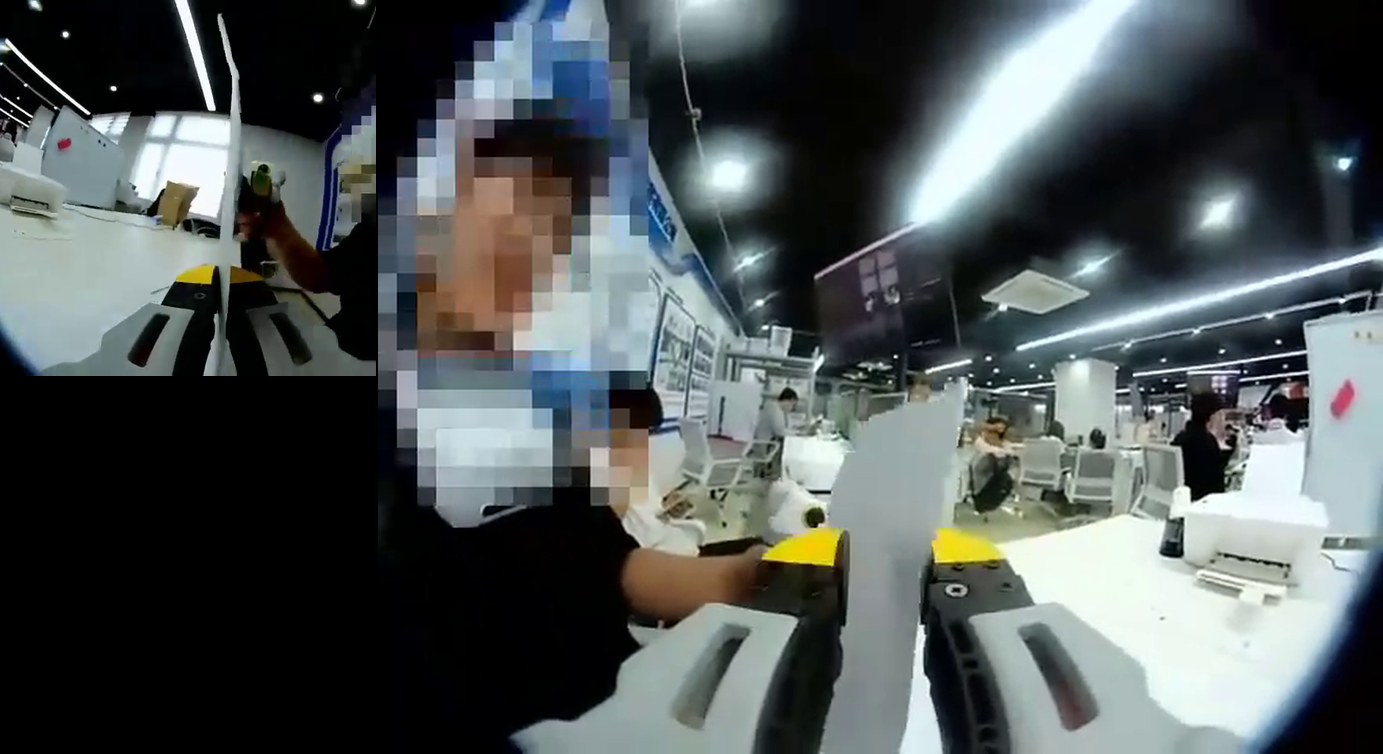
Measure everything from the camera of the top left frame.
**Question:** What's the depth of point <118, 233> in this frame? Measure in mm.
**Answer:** 786 mm

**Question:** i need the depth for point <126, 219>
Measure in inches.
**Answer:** 48.9 in

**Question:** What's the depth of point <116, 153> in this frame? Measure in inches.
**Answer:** 57.4 in

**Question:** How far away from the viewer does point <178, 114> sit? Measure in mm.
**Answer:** 3016 mm

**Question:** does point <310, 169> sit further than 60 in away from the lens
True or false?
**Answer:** True

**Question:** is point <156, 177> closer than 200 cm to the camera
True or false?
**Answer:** False

